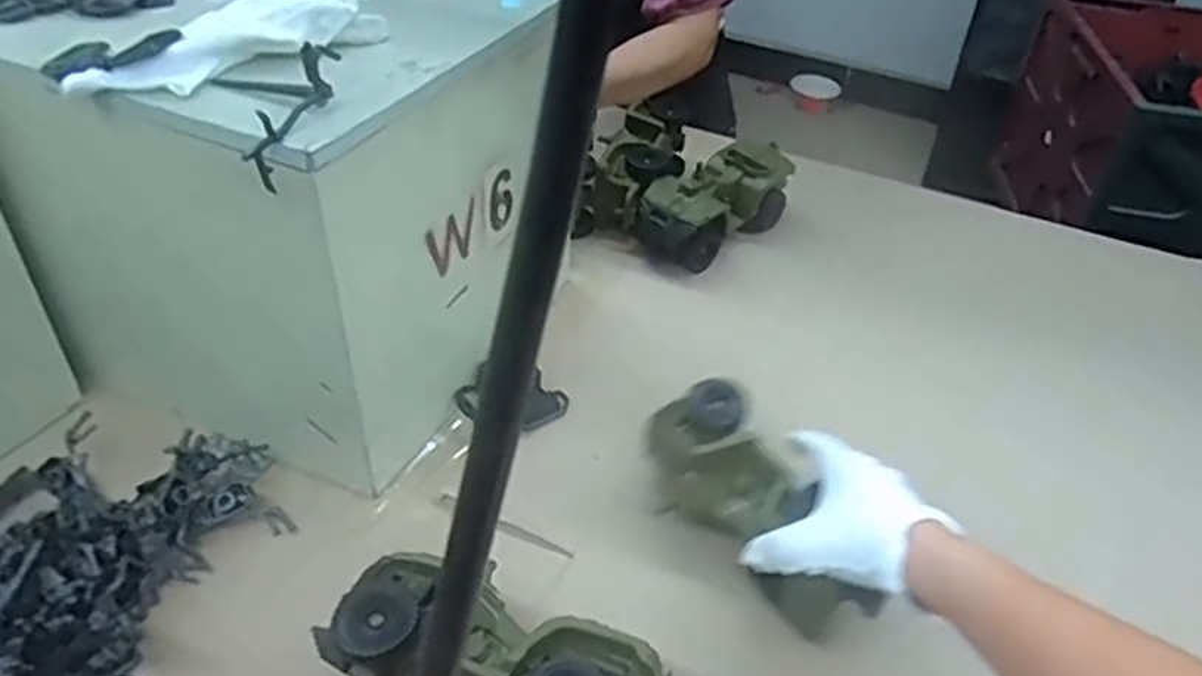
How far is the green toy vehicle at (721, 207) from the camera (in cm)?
90.5
